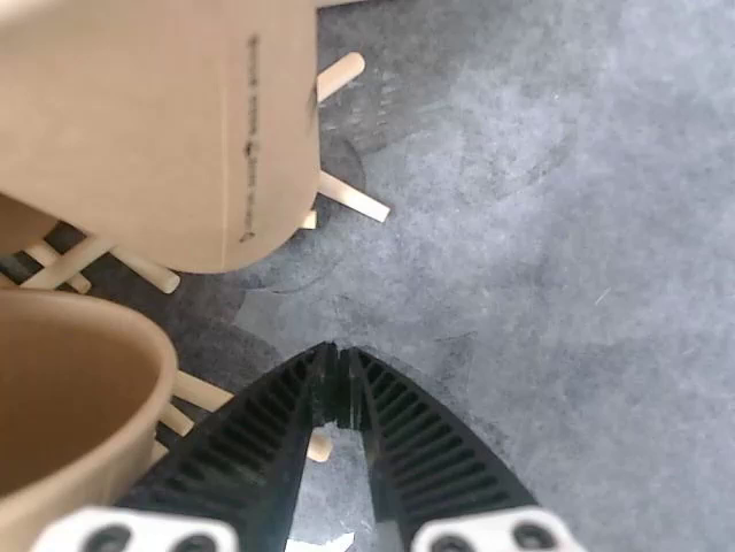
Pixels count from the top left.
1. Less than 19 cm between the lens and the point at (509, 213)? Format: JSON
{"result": true}
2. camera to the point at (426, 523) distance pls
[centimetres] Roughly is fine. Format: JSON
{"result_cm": 8}
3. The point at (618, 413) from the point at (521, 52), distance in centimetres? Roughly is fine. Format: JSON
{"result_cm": 10}
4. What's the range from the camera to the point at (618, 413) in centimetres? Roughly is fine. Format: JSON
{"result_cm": 14}
